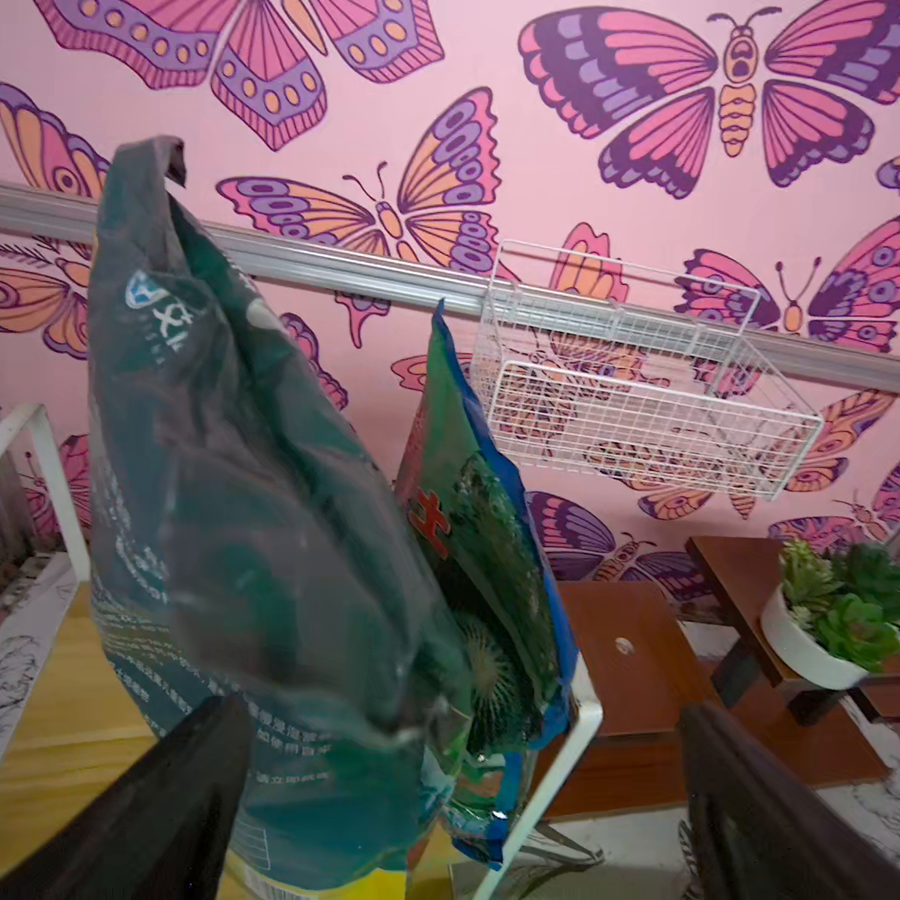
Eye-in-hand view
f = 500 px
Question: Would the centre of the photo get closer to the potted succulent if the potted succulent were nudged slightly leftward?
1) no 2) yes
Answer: 2

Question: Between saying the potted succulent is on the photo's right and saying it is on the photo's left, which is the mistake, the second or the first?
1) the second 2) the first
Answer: 1

